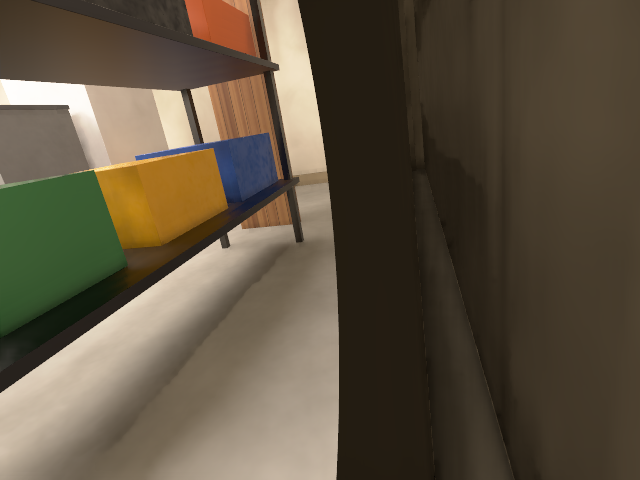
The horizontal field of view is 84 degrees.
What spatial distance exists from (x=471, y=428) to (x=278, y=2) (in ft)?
13.168

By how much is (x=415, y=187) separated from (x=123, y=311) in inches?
92.99

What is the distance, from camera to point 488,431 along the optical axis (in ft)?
2.451

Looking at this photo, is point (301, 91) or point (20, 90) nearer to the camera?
point (20, 90)

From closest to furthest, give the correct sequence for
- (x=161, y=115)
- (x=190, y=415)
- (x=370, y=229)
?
1. (x=370, y=229)
2. (x=190, y=415)
3. (x=161, y=115)

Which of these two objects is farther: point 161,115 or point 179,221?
point 161,115

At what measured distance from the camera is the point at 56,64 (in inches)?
42.43

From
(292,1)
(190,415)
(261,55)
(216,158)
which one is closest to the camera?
(190,415)

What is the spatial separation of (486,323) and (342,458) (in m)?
0.898

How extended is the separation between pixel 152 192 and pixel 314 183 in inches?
120.79

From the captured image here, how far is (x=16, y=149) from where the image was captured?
2201 millimetres

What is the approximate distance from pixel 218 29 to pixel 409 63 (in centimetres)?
257.8

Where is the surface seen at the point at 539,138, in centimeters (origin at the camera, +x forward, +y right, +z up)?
(38.8, 23.8, 11.0)

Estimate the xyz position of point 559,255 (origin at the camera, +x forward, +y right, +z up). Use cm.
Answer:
(35.9, 24.0, -1.6)

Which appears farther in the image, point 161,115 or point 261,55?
point 161,115

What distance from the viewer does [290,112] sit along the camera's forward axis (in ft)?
12.839

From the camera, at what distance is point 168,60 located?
1267 millimetres

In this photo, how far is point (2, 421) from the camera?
40.56 inches

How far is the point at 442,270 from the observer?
1.487 m

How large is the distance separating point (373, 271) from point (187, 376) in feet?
3.945

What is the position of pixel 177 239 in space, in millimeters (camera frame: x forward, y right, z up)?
(1151, -458, 2)

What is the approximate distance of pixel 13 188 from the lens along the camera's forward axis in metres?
0.707

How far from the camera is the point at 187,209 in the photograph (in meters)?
1.241
